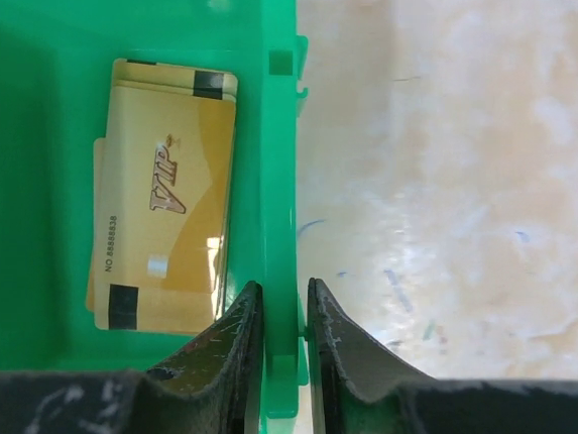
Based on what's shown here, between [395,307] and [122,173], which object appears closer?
[122,173]

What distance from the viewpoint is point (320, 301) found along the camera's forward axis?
117 millimetres

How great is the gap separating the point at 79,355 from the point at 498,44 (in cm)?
24.5

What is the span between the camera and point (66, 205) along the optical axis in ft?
0.670

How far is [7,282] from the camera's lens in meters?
0.172

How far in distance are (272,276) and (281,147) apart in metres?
0.038

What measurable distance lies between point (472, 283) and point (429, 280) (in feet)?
0.072

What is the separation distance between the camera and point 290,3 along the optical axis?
0.409 ft

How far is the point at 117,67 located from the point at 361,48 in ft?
0.353

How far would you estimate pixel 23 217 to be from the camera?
0.600 feet

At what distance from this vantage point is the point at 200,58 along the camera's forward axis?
0.193m

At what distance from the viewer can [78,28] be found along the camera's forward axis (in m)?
0.180

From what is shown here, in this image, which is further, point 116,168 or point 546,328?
point 546,328

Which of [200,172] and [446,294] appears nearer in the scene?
[200,172]

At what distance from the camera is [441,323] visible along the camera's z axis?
0.212m

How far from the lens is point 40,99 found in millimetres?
191

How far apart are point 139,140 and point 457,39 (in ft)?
0.496

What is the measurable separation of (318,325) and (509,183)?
151 mm

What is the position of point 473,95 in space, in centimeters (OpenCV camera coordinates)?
(8.7, -5.7, 20.3)

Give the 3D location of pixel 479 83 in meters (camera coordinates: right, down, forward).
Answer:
(0.090, -0.063, 0.203)

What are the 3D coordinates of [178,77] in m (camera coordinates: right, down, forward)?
(-0.047, -0.059, 0.188)
